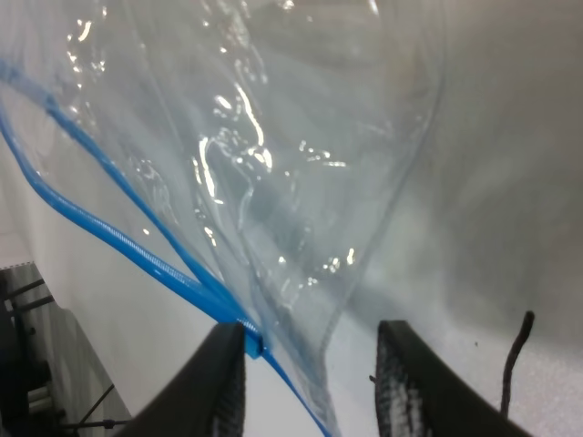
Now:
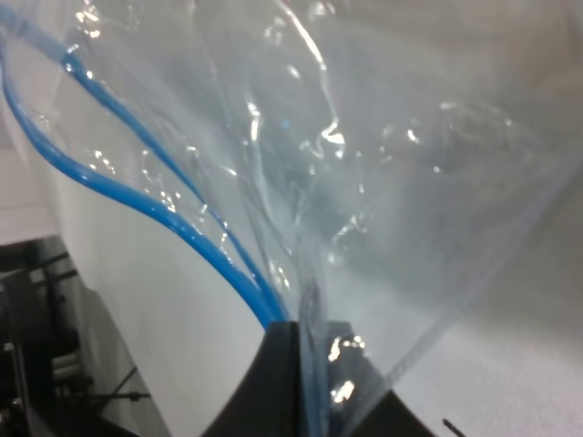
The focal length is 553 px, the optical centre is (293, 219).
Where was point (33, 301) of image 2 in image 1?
[7, 324]
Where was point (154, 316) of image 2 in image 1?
[128, 325]
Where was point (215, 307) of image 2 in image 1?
[185, 308]
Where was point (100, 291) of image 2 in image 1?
[74, 308]
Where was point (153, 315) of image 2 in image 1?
[127, 324]
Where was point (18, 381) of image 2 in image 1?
out of view
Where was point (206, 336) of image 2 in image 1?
[177, 337]
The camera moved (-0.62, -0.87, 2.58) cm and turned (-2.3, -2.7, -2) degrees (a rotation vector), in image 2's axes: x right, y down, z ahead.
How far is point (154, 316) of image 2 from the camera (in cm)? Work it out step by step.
Match in image 1: (128, 325)
Lens distortion: small
With the camera's turn undone = (128, 325) rotated by (2.3, 2.7, 2) degrees = (154, 296)
Parallax in y = 296 - 316 = -20 px
Pixels from centre = 296 - 219 = 77 px
Depth = (focal length * move down - pixels from centre * move ahead) / parallax = (553 * (-0.87) - 77 * 2.58) / (-20) = (-481.11 - 198.66) / (-20) = -679.77 / (-20) = 34.0 cm
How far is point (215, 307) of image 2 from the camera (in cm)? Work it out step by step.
Match in image 1: (185, 308)
Lens distortion: small
With the camera's turn undone = (185, 308) rotated by (2.3, 2.7, 2) degrees = (210, 281)
Parallax in y = 281 - 307 = -26 px
Pixels from centre = 281 - 219 = 62 px
Depth = (focal length * move down - pixels from centre * move ahead) / parallax = (553 * (-0.87) - 62 * 2.58) / (-26) = (-481.11 - 159.96) / (-26) = -641.07 / (-26) = 24.7 cm
